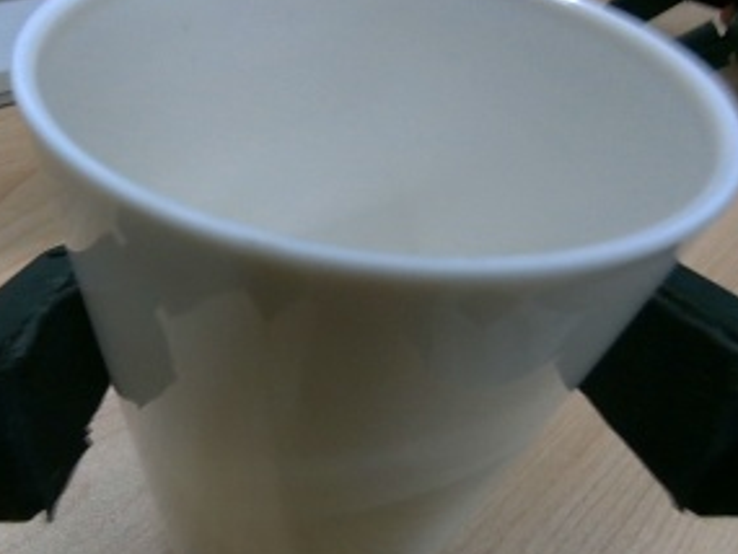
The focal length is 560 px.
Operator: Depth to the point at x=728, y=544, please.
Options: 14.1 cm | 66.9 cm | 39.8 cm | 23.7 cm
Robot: 14.1 cm
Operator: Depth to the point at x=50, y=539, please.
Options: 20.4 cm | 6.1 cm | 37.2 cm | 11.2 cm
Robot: 11.2 cm
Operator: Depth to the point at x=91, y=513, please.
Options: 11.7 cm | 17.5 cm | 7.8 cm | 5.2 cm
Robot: 11.7 cm
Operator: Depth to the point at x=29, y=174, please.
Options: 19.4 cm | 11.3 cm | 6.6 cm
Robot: 19.4 cm
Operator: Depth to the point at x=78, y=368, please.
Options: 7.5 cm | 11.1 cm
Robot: 7.5 cm
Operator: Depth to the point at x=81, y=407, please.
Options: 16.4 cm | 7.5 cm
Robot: 7.5 cm
